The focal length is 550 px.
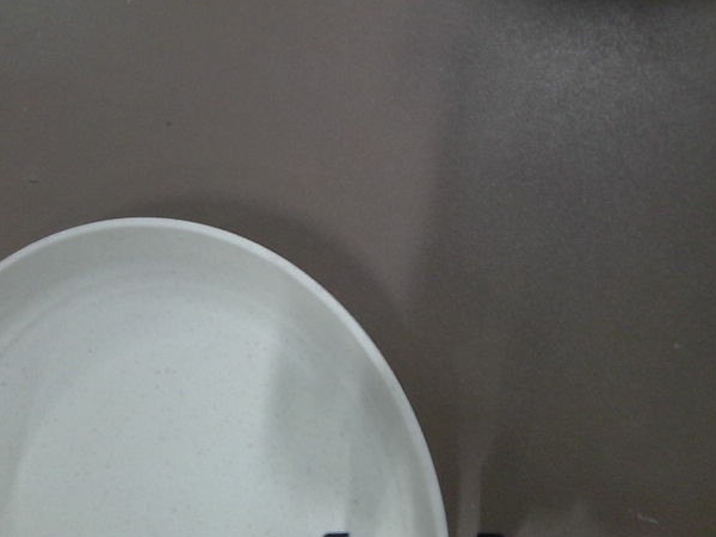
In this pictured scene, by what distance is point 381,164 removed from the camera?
187 millimetres

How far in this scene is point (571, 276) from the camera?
0.168 m

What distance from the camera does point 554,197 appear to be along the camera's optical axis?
172 mm

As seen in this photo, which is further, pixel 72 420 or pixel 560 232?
pixel 72 420

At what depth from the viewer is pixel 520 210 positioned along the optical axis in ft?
0.571

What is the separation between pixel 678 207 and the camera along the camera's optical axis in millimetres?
164

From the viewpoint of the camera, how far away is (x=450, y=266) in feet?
0.582

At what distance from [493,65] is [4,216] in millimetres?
197

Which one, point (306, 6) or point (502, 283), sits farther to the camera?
point (306, 6)

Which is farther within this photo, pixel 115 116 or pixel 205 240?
pixel 115 116

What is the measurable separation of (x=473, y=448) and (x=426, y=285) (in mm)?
52

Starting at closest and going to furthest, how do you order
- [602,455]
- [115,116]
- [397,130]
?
1. [602,455]
2. [397,130]
3. [115,116]

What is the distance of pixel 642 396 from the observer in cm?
16.0

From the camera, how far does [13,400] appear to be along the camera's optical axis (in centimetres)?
20.3

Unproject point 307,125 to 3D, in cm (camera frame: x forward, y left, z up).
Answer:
(19.5, 1.8, 5.1)

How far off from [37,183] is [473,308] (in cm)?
17.6

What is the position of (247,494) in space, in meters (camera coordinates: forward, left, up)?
(0.180, 0.036, -0.073)

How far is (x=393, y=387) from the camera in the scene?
0.158 meters

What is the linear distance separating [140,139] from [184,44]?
4.0cm

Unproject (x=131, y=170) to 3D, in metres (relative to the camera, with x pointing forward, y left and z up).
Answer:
(0.211, 0.086, 0.037)

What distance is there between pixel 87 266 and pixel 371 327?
3.94 inches

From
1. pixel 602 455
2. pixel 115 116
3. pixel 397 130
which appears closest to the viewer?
pixel 602 455

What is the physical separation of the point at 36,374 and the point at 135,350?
4.0 cm
